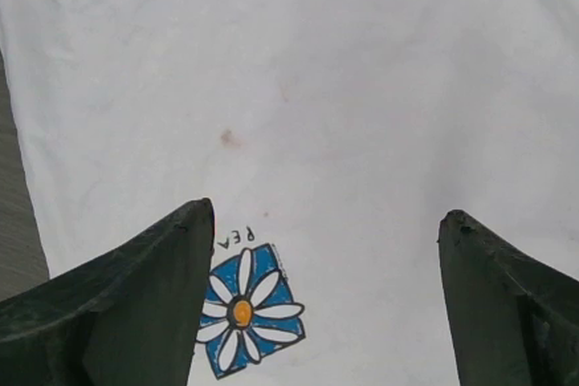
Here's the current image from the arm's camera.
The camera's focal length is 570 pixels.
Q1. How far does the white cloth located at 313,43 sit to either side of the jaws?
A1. Left 1.2 centimeters.

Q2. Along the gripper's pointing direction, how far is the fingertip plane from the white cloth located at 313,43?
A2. Roughly 22.1 centimeters.

